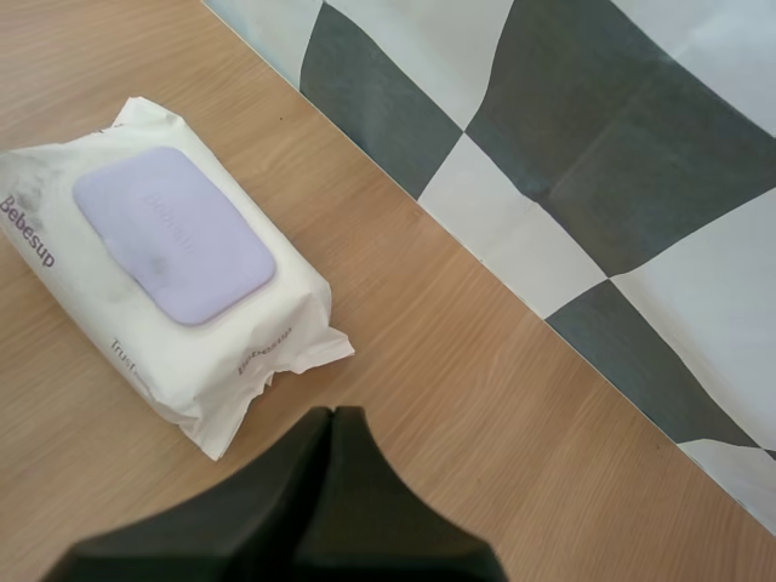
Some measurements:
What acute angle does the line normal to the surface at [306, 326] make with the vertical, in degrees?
~51 degrees
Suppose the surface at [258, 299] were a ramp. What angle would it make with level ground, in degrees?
~16 degrees
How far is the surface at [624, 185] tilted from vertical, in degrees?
~15 degrees
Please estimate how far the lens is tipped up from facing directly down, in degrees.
~30 degrees
